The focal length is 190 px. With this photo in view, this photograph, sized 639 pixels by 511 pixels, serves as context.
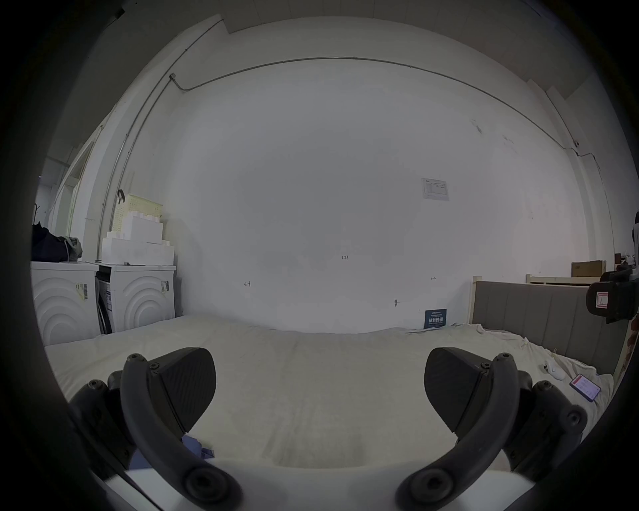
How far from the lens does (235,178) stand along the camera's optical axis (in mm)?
1265

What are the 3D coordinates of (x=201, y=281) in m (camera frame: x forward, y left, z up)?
(1.241, 0.895, -0.193)

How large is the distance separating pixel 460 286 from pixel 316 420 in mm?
1270

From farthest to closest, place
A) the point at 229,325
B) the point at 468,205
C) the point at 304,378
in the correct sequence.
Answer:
the point at 468,205 → the point at 229,325 → the point at 304,378

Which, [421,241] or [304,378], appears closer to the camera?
[304,378]

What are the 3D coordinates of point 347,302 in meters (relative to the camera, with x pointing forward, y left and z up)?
(1.149, -0.172, -0.290)

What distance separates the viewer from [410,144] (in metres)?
1.183

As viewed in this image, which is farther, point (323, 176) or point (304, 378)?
point (323, 176)

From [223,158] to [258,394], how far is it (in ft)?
5.254

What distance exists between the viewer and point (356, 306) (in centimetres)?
114.4

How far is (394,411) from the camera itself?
1.206 feet

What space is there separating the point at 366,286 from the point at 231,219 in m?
1.042

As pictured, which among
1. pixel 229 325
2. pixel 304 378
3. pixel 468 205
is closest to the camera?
pixel 304 378

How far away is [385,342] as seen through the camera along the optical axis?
2.892 ft

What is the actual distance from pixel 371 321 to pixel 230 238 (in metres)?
1.106

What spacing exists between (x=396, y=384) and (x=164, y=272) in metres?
1.488

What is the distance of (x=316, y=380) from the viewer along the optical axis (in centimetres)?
54.6

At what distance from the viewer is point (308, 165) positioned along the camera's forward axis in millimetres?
1226

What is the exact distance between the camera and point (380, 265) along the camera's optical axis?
45.36 inches

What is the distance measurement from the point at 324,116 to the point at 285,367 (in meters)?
1.670

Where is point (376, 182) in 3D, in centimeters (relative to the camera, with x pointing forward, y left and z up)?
(118.5, -38.3, 50.0)

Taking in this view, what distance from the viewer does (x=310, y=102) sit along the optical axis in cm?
127.0
